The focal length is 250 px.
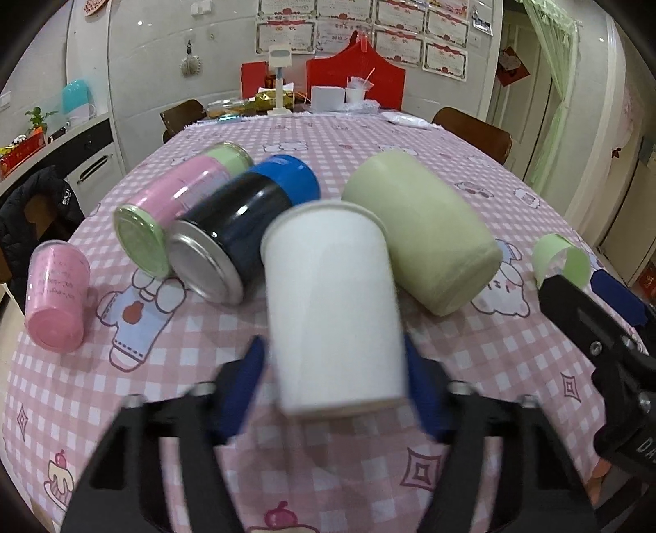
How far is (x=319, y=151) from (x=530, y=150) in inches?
84.58

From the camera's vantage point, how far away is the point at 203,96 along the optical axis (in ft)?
2.845

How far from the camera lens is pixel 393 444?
102 mm

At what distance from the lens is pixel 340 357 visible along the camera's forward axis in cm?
8.5

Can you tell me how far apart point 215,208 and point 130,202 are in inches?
3.23

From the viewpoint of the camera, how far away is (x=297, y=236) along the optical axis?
0.363 feet

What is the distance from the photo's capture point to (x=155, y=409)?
0.062m

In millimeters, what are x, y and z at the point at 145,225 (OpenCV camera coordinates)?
(-124, -33, 134)

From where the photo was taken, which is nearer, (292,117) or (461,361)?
(461,361)

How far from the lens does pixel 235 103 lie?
2.141 feet

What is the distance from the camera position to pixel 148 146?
95.7cm

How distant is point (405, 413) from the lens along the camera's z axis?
0.114 meters

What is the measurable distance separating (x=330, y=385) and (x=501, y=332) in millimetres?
144

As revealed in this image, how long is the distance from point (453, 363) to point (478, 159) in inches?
21.01

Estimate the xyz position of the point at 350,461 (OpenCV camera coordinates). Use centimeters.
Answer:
(1.0, 8.9, 9.6)

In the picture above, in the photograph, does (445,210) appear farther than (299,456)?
Yes

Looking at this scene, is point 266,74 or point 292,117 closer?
point 292,117
